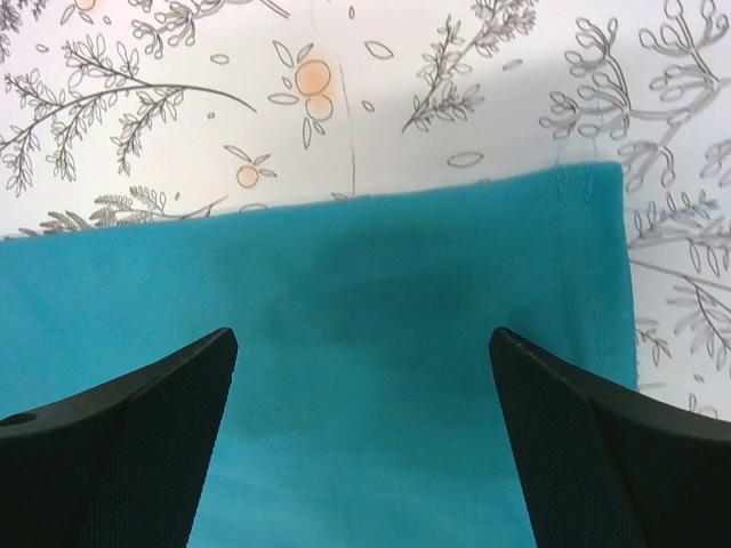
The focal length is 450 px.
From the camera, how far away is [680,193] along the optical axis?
0.450 ft

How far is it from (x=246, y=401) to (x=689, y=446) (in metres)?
0.165

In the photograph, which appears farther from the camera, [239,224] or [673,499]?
[239,224]

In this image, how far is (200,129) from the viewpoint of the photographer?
0.551 feet

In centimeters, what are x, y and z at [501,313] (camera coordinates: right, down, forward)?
(4.8, 1.2, 15.7)

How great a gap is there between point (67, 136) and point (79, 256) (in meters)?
0.050

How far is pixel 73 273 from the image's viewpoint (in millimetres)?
195

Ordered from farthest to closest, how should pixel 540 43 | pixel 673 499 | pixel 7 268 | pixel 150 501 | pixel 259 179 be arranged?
pixel 7 268 > pixel 259 179 > pixel 540 43 > pixel 150 501 > pixel 673 499

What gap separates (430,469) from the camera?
178mm

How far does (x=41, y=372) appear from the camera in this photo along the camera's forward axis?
8.40 inches

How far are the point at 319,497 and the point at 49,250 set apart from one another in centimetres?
16.0

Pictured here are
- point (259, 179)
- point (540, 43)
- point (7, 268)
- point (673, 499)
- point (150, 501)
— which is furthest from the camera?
point (7, 268)

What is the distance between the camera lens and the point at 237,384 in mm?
189

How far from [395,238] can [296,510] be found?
0.130 metres

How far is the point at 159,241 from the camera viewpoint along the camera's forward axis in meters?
0.182

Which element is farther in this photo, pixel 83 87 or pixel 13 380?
pixel 13 380

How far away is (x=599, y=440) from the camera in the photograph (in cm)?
7.9

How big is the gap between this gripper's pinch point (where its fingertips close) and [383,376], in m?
0.031

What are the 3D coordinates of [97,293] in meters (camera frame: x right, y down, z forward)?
(-0.117, 0.007, 0.195)

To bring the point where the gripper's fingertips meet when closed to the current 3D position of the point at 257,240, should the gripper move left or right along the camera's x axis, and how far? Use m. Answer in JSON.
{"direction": "left", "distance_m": 0.040}

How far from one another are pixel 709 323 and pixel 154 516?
0.550 ft

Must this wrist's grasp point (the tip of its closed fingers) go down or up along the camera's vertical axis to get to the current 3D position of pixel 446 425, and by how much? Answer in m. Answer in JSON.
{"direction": "down", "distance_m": 0.037}

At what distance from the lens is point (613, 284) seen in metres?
0.146

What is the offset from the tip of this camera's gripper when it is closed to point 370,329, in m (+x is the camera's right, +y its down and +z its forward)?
(0.003, 0.000, 0.021)

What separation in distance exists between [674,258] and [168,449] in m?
0.155

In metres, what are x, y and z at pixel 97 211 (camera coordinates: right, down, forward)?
(-0.113, -0.028, 0.186)

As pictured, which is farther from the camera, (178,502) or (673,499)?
(178,502)
